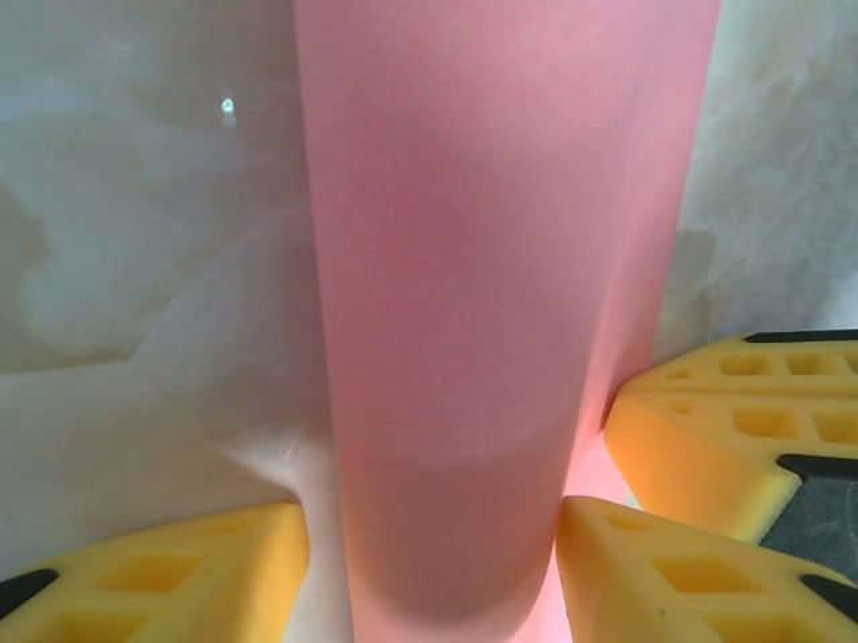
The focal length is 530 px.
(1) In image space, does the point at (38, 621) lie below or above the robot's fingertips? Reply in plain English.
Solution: The point at (38, 621) appears below the robot's fingertips in the picture.
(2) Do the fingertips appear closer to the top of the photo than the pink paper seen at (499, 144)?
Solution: No.
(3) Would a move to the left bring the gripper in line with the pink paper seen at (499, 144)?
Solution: No
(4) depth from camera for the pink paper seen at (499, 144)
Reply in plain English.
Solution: Maybe 7.3 centimeters.
